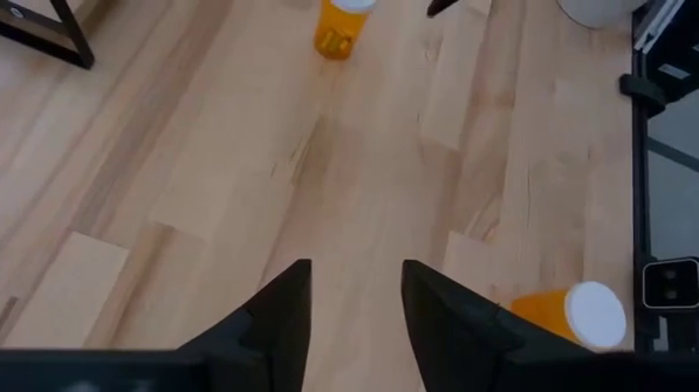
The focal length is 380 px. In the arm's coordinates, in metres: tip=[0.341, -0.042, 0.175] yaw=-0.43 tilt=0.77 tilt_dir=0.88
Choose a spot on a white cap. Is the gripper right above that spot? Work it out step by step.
White cap: at (596, 316)
Spot straight below the gripper: (280, 334)
Offset right in the picture ~ 0.212 m
Offset up in the picture ~ 0.010 m
Picture right, in the arm's axes = (cos(yaw), sin(yaw)) = (cos(-0.43), sin(-0.43)) = (0.909, -0.417)
Picture up, in the arm's axes = (-sin(yaw), cos(yaw)) = (0.417, 0.909)
Move = offset right * picture right + offset up * picture up = 0.212 * (0.909, -0.417) + 0.010 * (0.417, 0.909) = (0.197, -0.079) m
Goal = tip + move = (0.341, -0.042) + (0.197, -0.079) = (0.538, -0.121) m
Distance to move = sqrt(0.197**2 + (-0.079)**2) = 0.212 m
Lined up (within 0.02 m)? 0.212 >= 0.02, so no
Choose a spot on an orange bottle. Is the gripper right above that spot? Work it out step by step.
Orange bottle: at (330, 31)
Spot straight below the gripper: (280, 334)
Offset right in the picture ~ 0.025 m
Offset up in the picture ~ 0.249 m
Picture right, in the arm's axes = (cos(yaw), sin(yaw)) = (cos(-0.43), sin(-0.43)) = (0.909, -0.417)
Picture up, in the arm's axes = (-sin(yaw), cos(yaw)) = (0.417, 0.909)
Move = offset right * picture right + offset up * picture up = 0.025 * (0.909, -0.417) + 0.249 * (0.417, 0.909) = (0.127, 0.216) m
Goal = tip + move = (0.341, -0.042) + (0.127, 0.216) = (0.468, 0.174) m
Distance to move = sqrt(0.127**2 + 0.216**2) = 0.251 m
Lined up (within 0.02 m)? 0.251 >= 0.02, so no
